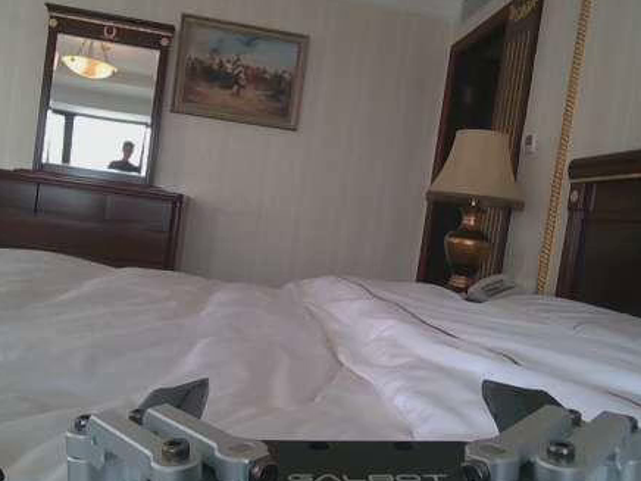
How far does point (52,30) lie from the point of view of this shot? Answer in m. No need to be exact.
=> 3.4m
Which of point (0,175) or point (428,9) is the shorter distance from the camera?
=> point (0,175)
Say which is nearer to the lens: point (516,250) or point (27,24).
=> point (516,250)
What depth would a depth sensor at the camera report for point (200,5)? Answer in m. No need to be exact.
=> 3.6m
